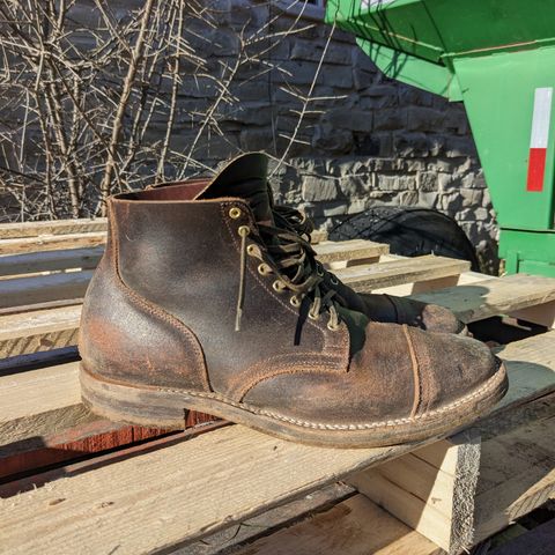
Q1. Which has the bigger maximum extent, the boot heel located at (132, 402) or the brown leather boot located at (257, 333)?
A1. The brown leather boot.

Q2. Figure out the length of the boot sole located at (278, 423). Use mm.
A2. 287mm.

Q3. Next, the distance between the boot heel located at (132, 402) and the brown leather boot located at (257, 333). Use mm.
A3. 104mm.

